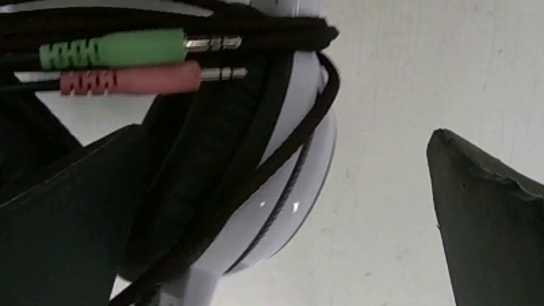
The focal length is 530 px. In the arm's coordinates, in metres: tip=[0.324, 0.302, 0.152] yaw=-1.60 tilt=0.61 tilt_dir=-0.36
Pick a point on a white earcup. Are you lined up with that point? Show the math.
White earcup: pixel (288, 184)
Spot straight below the gripper: (281, 131)
Gap right in the image ~ 0.001 m
Gap up in the image ~ -0.017 m
Image right, in the arm's axes = (cos(yaw), sin(yaw)) = (cos(-1.60), sin(-1.60)) = (-0.029, -1.000)
Image up, in the arm's axes = (-sin(yaw), cos(yaw)) = (1.000, -0.029)
Move = gap right * image right + gap up * image up = 0.001 * (-0.029, -1.000) + (-0.017) * (1.000, -0.029) = (-0.017, -0.001) m
Goal = tip + move = (0.324, 0.302) + (-0.017, -0.001) = (0.307, 0.301) m
Distance to move = sqrt((-0.017)**2 + (-0.001)**2) = 0.017 m
Lined up (within 0.02 m)? 0.017 < 0.02, so yes
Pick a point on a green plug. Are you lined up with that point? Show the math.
Green plug: pixel (126, 49)
Spot straight below the gripper: (281, 131)
Gap right in the image ~ -0.042 m
Gap up in the image ~ 0.027 m
Image right, in the arm's axes = (cos(yaw), sin(yaw)) = (cos(-1.60), sin(-1.60)) = (-0.029, -1.000)
Image up, in the arm's axes = (-sin(yaw), cos(yaw)) = (1.000, -0.029)
Move = gap right * image right + gap up * image up = -0.042 * (-0.029, -1.000) + 0.027 * (1.000, -0.029) = (0.028, 0.041) m
Goal = tip + move = (0.324, 0.302) + (0.028, 0.041) = (0.352, 0.343) m
Distance to move = sqrt(0.028**2 + 0.041**2) = 0.050 m
Lined up (within 0.02 m)? 0.050 >= 0.02, so no
